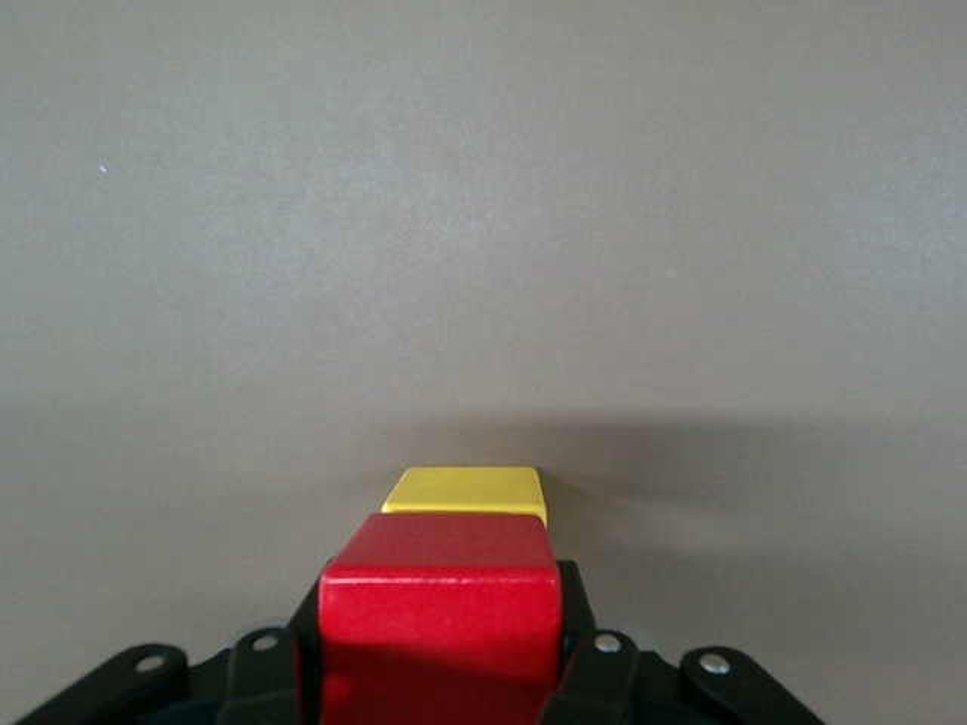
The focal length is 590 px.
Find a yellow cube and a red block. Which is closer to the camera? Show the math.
Yellow cube: at (464, 493), depth ≈ 18.5 cm
Red block: at (438, 620), depth ≈ 11.6 cm
Comparison: 11.6 < 18.5
Closer: red block
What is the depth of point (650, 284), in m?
0.215
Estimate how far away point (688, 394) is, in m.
0.219
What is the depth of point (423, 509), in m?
0.169
